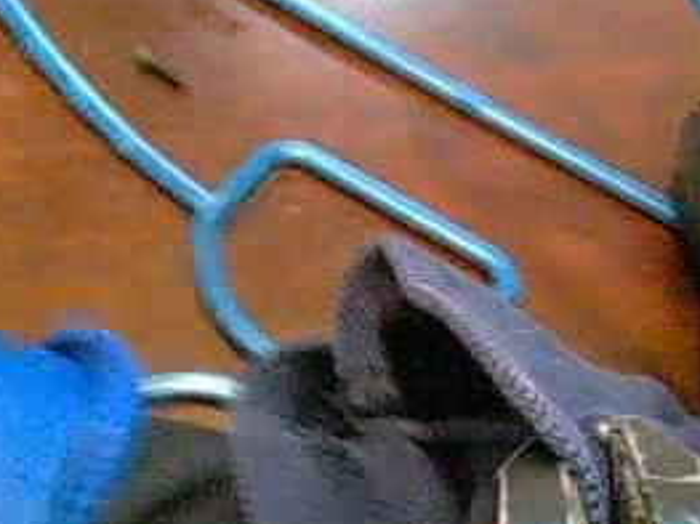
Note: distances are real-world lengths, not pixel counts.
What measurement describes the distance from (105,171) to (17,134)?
0.076 ft

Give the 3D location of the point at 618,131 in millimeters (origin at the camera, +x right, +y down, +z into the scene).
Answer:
(75, -37, 299)

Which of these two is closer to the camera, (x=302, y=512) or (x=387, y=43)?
(x=302, y=512)

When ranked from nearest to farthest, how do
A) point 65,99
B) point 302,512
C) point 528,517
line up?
point 528,517 → point 302,512 → point 65,99

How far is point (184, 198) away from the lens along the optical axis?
0.266 meters

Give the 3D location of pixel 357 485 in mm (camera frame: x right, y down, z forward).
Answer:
(1, 24, 113)

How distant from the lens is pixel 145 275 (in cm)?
25.6

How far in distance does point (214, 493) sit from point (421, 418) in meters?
0.027

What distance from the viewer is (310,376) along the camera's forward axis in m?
0.120

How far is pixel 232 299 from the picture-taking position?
0.830 ft

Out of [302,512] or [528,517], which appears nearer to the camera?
[528,517]

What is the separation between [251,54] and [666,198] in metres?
0.118

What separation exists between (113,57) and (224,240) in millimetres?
63

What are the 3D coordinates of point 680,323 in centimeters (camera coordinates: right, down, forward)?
(8.4, 1.6, 26.6)

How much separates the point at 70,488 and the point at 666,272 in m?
0.188

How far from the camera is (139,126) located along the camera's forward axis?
0.280m

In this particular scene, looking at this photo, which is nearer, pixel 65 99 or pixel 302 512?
pixel 302 512

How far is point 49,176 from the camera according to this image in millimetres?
269

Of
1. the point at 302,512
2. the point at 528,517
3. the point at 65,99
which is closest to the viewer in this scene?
the point at 528,517

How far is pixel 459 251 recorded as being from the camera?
0.268m

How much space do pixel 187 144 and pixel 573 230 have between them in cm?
10.0

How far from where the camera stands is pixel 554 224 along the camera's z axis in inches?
10.97

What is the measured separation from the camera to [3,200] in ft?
0.865
